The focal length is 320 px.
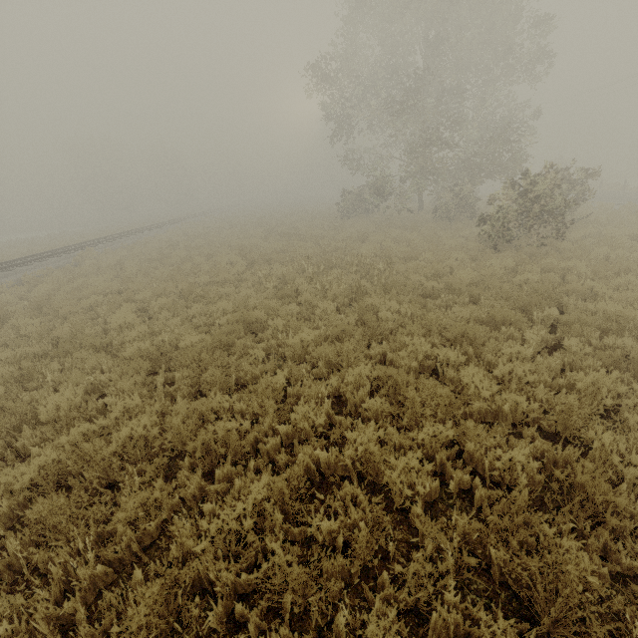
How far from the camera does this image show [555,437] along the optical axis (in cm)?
447

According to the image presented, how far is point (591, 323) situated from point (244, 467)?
24.7 feet

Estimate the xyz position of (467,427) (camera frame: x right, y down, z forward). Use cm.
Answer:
(196, 143, 423)

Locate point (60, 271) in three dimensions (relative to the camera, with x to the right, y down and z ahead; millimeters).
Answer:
(-12912, -2363, 15922)

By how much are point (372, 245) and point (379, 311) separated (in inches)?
320

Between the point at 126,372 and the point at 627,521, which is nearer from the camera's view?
the point at 627,521

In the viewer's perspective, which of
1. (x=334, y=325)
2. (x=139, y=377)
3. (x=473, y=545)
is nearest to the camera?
(x=473, y=545)

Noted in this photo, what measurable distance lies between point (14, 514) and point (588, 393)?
7922 millimetres

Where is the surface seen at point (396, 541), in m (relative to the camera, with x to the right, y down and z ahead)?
(0.78, 2.24, 3.20)

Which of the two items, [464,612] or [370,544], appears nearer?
[464,612]

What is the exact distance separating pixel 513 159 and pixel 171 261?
73.7 feet

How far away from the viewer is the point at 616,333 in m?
6.29

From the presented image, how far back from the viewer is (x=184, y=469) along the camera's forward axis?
14.3ft

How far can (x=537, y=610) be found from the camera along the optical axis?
8.71ft

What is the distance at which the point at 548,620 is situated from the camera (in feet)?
8.09

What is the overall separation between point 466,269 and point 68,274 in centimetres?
1783

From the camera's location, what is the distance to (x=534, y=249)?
11586mm

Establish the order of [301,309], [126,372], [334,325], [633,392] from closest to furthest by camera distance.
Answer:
[633,392] → [126,372] → [334,325] → [301,309]

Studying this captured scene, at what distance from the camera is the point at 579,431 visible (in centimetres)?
453

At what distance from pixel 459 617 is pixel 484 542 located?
0.73m

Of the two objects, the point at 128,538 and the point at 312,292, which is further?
the point at 312,292

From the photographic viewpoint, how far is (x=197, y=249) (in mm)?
18922

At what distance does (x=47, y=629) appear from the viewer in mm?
2693
